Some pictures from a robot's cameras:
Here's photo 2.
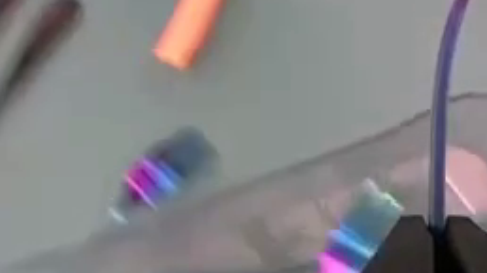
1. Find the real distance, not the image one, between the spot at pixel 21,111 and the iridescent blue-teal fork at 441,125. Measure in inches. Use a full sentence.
Measured in 3D, the distance from the spot at pixel 21,111 to the iridescent blue-teal fork at 441,125 is 9.8 in.
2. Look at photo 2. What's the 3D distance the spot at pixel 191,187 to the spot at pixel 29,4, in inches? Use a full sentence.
A string stretched from the spot at pixel 191,187 to the spot at pixel 29,4 would measure 6.0 in.
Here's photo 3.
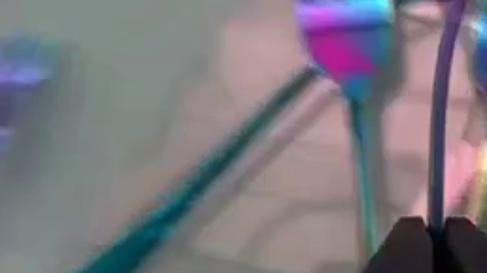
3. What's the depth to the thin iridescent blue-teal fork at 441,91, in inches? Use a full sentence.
The thin iridescent blue-teal fork at 441,91 lies at roughly 6.6 in from the camera.
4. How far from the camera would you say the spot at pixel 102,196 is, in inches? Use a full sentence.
The spot at pixel 102,196 lies at roughly 8.1 in from the camera.
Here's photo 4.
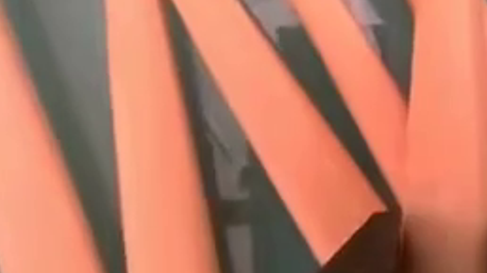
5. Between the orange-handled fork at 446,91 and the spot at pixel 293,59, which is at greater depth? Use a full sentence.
Of the orange-handled fork at 446,91 and the spot at pixel 293,59, the more distant from the viewpoint is the spot at pixel 293,59.
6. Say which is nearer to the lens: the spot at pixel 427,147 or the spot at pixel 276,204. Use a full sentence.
For the spot at pixel 427,147 versus the spot at pixel 276,204, closer to the camera is the spot at pixel 427,147.
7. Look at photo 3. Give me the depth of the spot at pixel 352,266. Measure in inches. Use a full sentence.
The z-distance from the camera to the spot at pixel 352,266 is 6.8 in.
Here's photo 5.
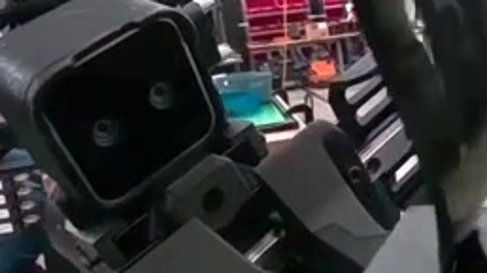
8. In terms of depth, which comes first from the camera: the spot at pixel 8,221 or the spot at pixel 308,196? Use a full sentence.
Of the spot at pixel 8,221 and the spot at pixel 308,196, the one in front from the camera's view is the spot at pixel 308,196.
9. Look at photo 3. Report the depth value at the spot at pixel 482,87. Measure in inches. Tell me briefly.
The depth of the spot at pixel 482,87 is 6.3 in.
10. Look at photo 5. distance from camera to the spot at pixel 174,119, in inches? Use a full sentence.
The distance between the camera and the spot at pixel 174,119 comes out to 7.2 in.
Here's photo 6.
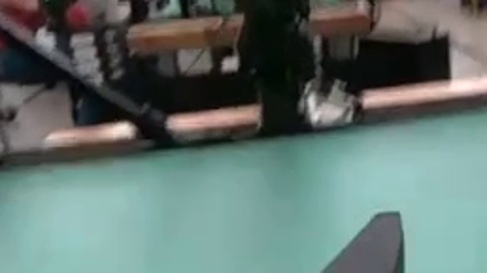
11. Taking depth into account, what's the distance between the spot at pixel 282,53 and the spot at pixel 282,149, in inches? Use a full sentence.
The estimated distance from the spot at pixel 282,149 to the spot at pixel 282,53 is 4.5 in.
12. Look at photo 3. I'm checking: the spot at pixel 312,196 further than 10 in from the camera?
no
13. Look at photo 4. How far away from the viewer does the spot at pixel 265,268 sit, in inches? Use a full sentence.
The camera sees the spot at pixel 265,268 at a depth of 5.5 in.
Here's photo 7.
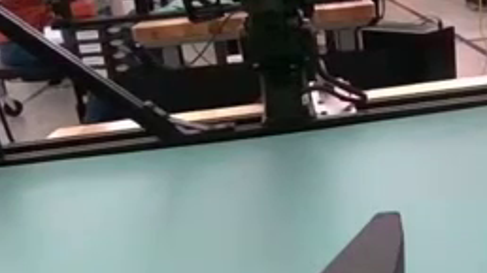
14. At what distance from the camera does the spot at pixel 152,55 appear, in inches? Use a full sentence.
In this image, the depth of the spot at pixel 152,55 is roughly 90.7 in.
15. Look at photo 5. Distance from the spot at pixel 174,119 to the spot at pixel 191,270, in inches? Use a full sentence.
Taking depth into account, the spot at pixel 191,270 and the spot at pixel 174,119 are 1.8 in apart.
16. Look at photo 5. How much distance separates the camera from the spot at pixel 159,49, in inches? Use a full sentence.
Judging by eye, the spot at pixel 159,49 is 6.9 in from the camera.
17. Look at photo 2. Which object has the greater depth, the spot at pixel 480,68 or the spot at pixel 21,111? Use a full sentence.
Comparing the spot at pixel 21,111 and the spot at pixel 480,68, the more distant object is the spot at pixel 21,111.
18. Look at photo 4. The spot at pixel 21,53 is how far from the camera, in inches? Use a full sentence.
The scene depth at the spot at pixel 21,53 is 5.8 in.
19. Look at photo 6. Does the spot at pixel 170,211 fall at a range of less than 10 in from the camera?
no
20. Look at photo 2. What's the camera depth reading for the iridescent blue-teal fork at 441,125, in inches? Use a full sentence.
The iridescent blue-teal fork at 441,125 lies at roughly 13.1 in from the camera.
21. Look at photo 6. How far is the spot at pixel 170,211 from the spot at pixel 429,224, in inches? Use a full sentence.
In the real scene, the spot at pixel 170,211 and the spot at pixel 429,224 are separated by 9.8 in, point to point.
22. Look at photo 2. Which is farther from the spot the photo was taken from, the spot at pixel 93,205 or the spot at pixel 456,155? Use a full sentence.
For the spot at pixel 93,205 versus the spot at pixel 456,155, the deeper object is the spot at pixel 93,205.
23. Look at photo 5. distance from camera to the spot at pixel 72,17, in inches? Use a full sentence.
The scene depth at the spot at pixel 72,17 is 7.3 in.
